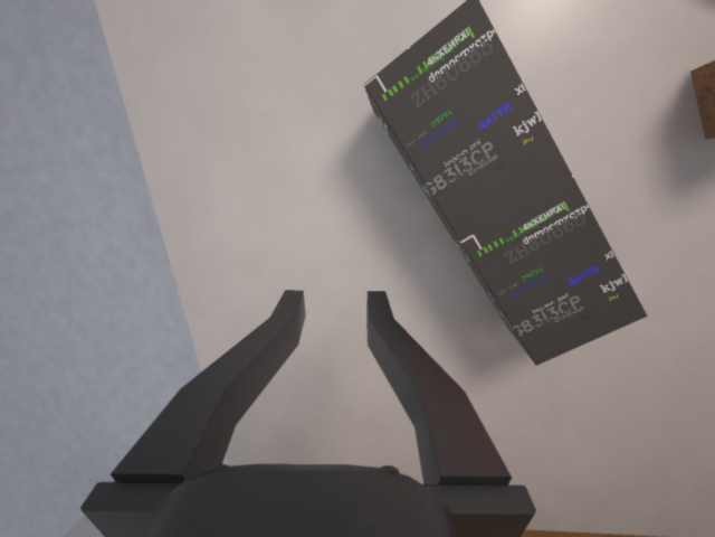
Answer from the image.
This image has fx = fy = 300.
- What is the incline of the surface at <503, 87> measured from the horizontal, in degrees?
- 0 deg
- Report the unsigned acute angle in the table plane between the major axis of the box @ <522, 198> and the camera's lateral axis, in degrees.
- 56 deg
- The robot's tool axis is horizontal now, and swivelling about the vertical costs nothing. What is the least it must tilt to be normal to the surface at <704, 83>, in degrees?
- 0 deg
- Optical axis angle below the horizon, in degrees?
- 73 deg
